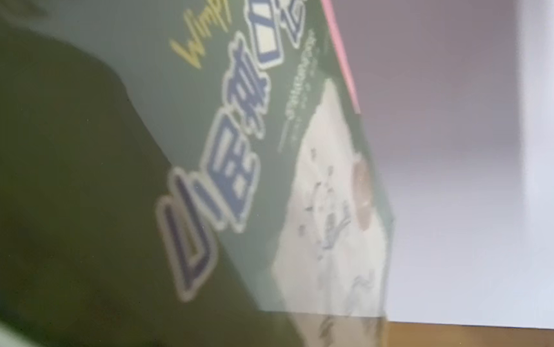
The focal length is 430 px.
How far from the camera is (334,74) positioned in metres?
0.199

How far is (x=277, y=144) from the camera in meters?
0.140

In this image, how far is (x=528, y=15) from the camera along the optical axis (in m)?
0.339

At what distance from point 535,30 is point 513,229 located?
0.744 feet

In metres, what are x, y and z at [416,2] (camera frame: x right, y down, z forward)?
(0.117, -0.134, 0.352)

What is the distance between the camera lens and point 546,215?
46.2 centimetres

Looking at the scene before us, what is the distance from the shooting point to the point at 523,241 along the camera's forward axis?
0.492 metres

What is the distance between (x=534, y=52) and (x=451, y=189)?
0.161m

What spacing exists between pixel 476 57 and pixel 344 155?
23.9 cm

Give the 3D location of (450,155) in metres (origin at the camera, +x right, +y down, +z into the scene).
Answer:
(0.178, -0.018, 0.443)

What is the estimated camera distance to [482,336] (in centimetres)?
37.8

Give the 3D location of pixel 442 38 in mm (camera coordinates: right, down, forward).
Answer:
(143, -110, 367)

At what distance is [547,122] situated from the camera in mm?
394

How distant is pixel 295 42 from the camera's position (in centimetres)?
15.6

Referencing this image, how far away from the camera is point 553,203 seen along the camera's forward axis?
1.477ft
